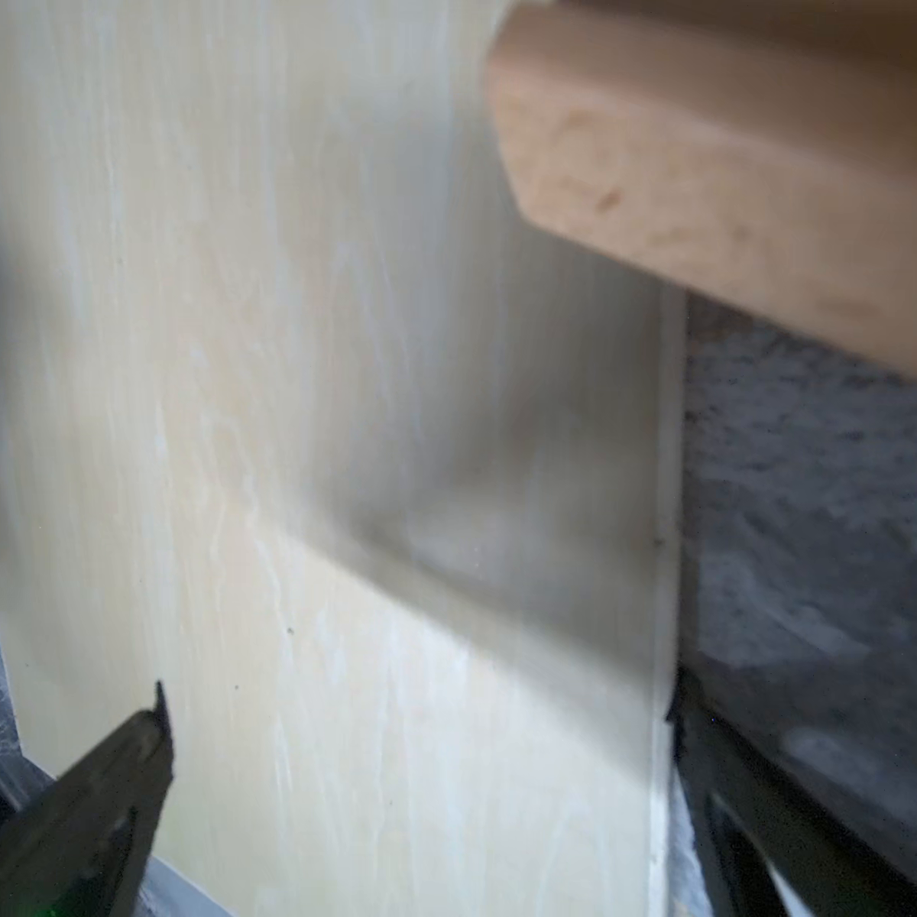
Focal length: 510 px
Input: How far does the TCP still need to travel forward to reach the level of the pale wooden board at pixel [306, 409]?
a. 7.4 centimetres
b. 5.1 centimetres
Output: b
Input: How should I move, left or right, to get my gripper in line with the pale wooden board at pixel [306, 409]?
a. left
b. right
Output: a
